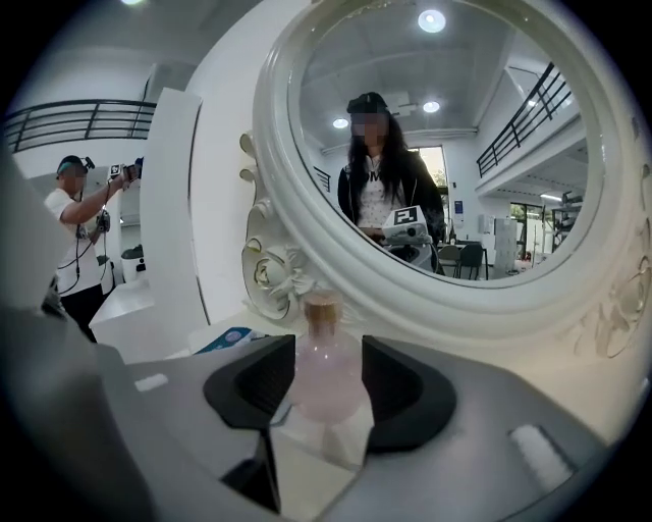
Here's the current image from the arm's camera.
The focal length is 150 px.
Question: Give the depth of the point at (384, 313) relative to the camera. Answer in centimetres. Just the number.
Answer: 12.6

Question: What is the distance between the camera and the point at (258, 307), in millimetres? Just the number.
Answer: 236

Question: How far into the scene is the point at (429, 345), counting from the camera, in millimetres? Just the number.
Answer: 112

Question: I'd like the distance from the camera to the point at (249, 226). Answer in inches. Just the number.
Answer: 8.6

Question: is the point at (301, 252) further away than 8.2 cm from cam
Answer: yes

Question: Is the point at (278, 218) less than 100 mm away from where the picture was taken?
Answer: no

